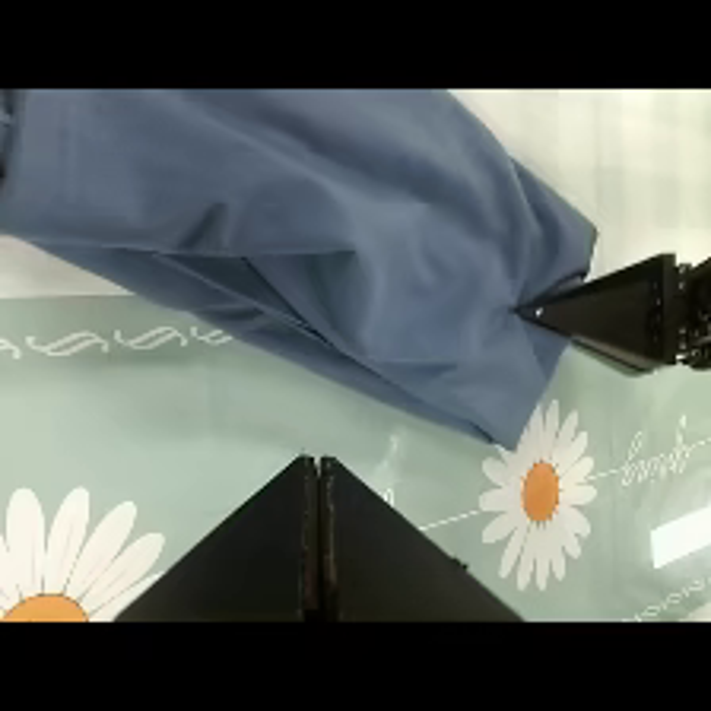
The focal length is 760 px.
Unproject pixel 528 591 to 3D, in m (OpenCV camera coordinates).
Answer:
(0.121, 0.138, 0.467)

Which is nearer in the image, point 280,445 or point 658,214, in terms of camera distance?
point 280,445

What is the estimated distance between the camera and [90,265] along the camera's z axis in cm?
30.1

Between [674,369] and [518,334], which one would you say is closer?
[518,334]

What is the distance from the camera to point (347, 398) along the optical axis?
0.38 metres

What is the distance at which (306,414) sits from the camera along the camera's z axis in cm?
36.6

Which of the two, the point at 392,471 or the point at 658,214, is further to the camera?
the point at 658,214

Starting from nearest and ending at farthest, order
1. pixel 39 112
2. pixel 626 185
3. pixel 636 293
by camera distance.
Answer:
pixel 39 112 → pixel 636 293 → pixel 626 185

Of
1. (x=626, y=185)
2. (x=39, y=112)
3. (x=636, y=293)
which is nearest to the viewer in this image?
(x=39, y=112)

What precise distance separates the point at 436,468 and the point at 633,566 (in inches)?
8.44

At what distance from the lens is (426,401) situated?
0.41 m

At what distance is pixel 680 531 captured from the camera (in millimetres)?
579

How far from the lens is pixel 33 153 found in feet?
0.92

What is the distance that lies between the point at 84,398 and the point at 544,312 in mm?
245

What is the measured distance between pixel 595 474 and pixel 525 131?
22.9 centimetres

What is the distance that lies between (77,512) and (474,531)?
0.761 ft

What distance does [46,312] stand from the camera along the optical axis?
0.29m

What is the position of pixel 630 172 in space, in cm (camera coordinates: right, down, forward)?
(21.1, -13.8, 53.8)

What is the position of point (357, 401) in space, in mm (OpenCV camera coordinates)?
(13, 17, 385)

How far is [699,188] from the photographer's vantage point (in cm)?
59.8

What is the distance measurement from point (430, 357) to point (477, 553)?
0.13 m

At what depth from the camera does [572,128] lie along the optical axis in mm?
496

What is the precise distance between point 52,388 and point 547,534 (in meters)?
0.32
